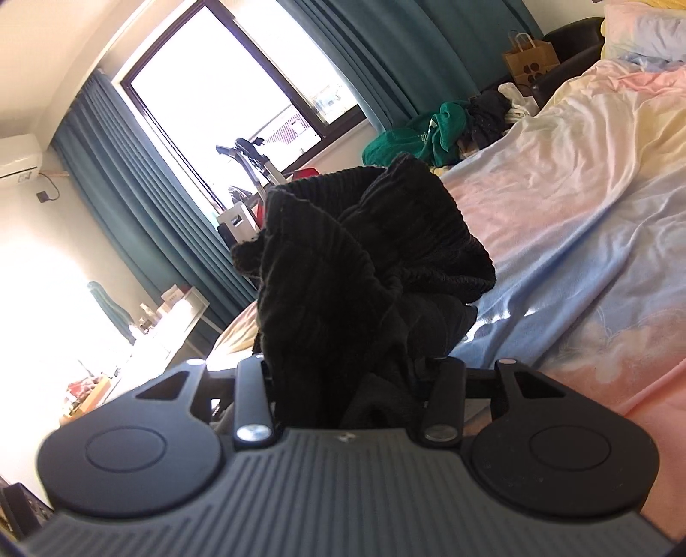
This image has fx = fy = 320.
distance camera the paper bag at x=532, y=60
45.5 inches
I need to know which is nearer the camera, the point at x=342, y=459 or the point at x=234, y=52.
The point at x=342, y=459
Range to the point at x=293, y=460?
2.0 inches
Ranking the point at x=439, y=423 and the point at x=346, y=104 by distance from the camera, which comes out farther?
The point at x=346, y=104
Say how far the point at x=234, y=52 is from the paper bag at x=532, y=60.
68.1 inches
What's the camera's distance to the point at x=89, y=229?
66.1 inches
Estimate the true distance between the point at x=342, y=459 and the point at x=293, y=460.
0.3 inches
